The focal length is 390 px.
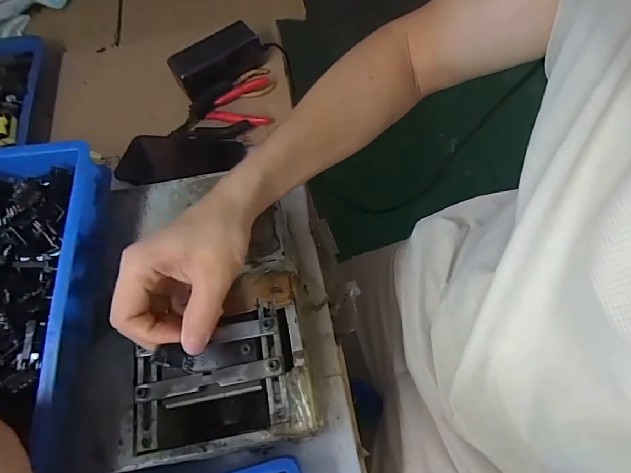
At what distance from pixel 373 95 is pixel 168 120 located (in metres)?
0.362

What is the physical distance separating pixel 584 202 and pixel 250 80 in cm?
47.3

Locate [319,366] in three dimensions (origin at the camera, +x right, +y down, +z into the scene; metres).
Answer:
(0.004, 0.135, 0.405)

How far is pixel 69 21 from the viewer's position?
0.707 meters

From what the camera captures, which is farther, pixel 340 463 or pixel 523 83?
pixel 523 83

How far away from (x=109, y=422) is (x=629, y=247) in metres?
0.382

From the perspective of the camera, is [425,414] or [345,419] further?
[425,414]

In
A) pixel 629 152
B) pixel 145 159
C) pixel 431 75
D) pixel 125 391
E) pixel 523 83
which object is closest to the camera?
pixel 629 152

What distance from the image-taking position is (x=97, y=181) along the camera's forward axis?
0.364m

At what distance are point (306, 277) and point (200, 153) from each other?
239 mm

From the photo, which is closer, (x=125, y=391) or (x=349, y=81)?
(x=125, y=391)

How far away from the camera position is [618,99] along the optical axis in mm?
210

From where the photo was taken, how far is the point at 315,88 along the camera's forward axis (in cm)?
36.5

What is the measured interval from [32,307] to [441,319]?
1.192 ft

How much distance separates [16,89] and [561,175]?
0.679m

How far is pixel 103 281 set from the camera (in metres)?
0.336

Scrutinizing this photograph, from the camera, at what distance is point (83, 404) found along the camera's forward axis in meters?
0.308

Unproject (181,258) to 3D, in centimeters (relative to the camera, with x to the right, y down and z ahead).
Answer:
(-9.4, 1.6, 27.2)

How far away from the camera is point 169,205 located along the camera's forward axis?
0.374 metres

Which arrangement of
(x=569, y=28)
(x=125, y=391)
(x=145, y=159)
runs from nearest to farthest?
(x=569, y=28) → (x=125, y=391) → (x=145, y=159)

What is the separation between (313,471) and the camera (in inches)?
14.32

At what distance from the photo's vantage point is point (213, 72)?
569 mm

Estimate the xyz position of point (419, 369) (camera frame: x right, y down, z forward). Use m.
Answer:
(0.115, 0.147, 0.430)
